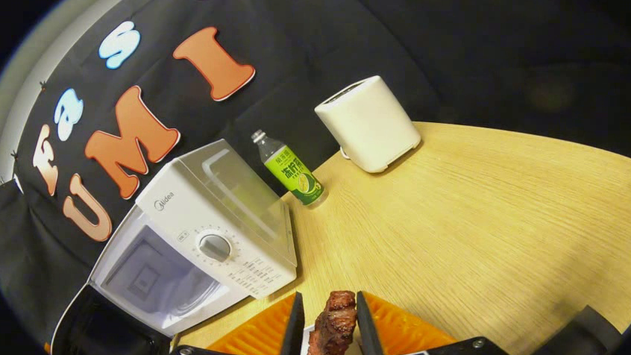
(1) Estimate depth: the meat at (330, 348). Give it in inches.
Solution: 4.1 inches.
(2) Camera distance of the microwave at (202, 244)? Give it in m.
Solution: 0.249 meters.
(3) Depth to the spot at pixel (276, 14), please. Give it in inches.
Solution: 23.3 inches.
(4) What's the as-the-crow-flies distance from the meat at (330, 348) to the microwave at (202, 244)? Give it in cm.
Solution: 20.4 centimeters.
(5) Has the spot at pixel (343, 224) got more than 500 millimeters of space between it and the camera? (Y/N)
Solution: N.
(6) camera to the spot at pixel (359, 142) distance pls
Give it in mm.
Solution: 391 millimeters.
